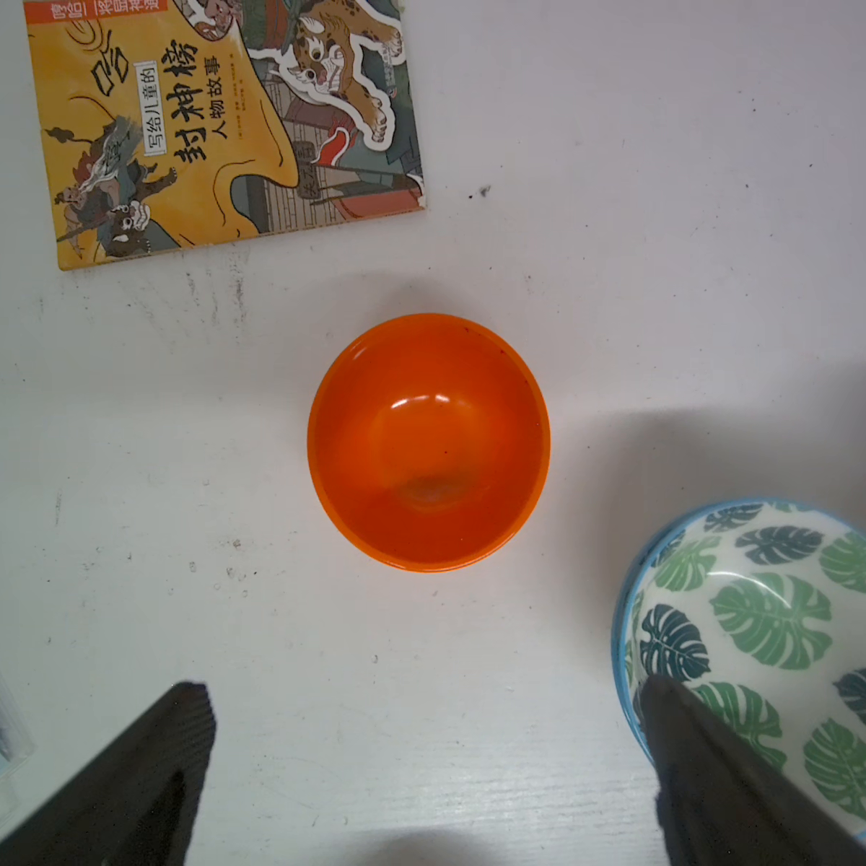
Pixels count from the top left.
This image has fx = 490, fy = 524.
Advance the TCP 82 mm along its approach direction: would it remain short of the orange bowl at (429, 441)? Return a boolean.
true
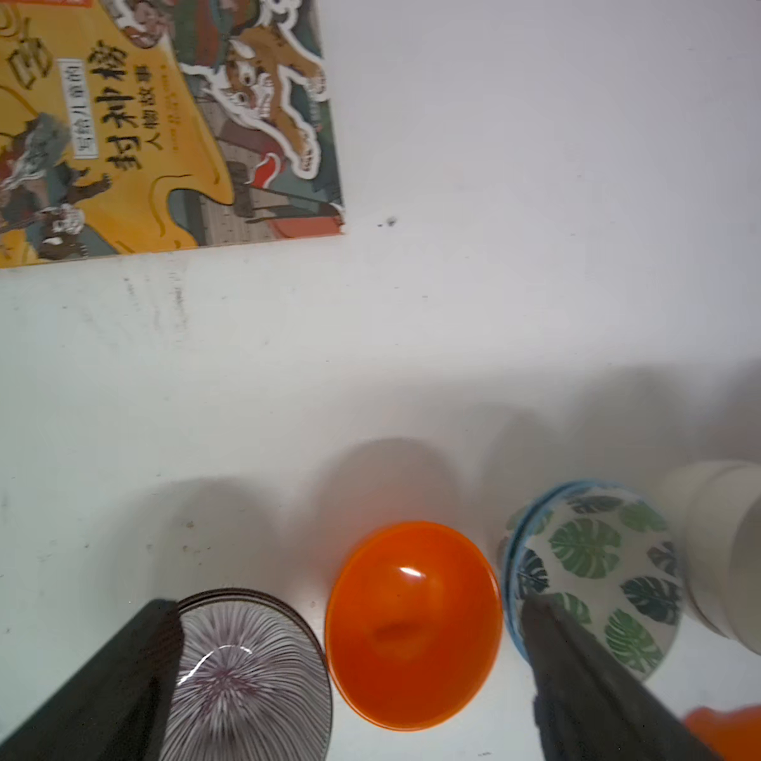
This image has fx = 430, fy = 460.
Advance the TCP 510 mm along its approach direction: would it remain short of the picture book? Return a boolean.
false
